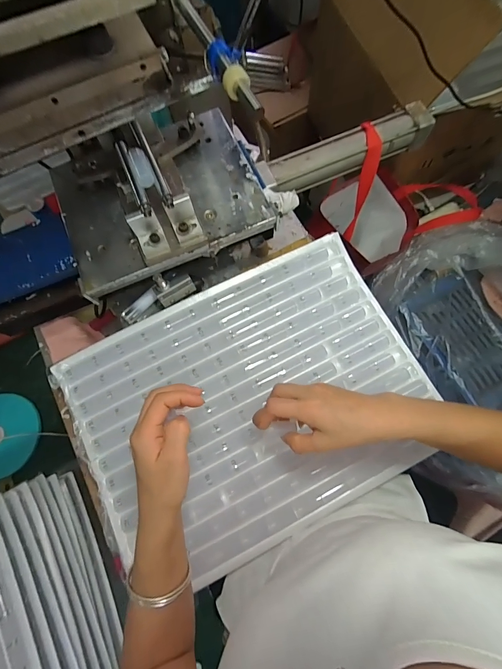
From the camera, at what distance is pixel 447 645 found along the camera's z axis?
6.34 inches

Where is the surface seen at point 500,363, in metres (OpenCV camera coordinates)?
(0.574, 0.067, 0.724)

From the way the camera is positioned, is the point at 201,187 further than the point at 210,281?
No

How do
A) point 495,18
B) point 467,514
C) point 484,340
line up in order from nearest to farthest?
point 495,18, point 467,514, point 484,340

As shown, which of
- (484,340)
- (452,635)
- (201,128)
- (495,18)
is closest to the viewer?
(452,635)

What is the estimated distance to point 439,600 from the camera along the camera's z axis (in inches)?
7.04

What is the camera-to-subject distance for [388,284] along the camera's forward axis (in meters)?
0.707

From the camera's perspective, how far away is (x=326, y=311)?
0.463 m

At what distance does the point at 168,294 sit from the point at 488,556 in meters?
0.415

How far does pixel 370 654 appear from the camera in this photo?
0.558 feet

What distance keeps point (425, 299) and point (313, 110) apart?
28.02 inches

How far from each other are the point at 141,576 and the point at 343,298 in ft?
1.329

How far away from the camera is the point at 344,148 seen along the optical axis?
0.480 metres

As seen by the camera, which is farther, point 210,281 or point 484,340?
point 484,340

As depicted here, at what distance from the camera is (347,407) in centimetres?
31.0

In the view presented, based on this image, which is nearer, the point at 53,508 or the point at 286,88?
the point at 53,508

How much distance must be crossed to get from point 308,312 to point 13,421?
1137mm

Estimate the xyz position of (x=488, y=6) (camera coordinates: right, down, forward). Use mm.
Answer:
(388, -535, 512)

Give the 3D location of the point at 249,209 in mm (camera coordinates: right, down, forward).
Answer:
(-1, -159, 399)

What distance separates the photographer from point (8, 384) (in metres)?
1.174

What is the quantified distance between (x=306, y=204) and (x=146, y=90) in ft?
1.371

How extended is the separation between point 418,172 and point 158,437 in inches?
34.09

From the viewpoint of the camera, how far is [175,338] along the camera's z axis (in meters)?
0.450
